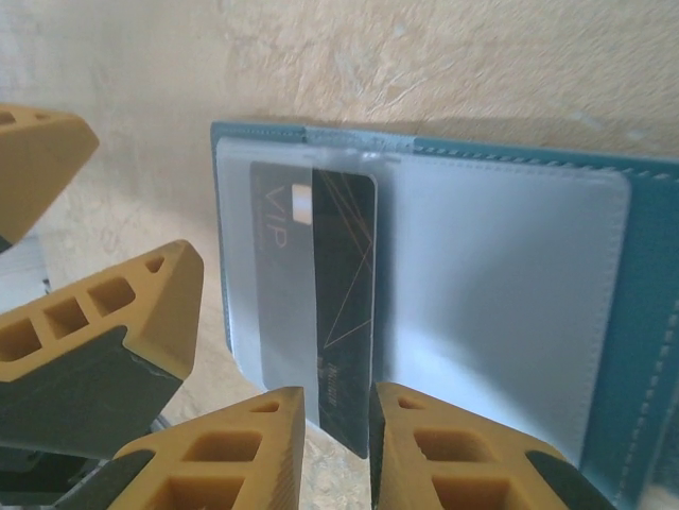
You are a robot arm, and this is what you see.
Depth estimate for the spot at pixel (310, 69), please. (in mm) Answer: Approx. 126 millimetres
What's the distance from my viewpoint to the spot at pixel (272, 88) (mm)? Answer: Approx. 141 millimetres
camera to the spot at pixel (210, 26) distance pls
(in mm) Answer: Approx. 158 millimetres
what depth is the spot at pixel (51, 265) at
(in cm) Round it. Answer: Approx. 57 centimetres
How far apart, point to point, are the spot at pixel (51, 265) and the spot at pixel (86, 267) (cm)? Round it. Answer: Approx. 21 centimetres
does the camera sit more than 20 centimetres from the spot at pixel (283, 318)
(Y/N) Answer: N
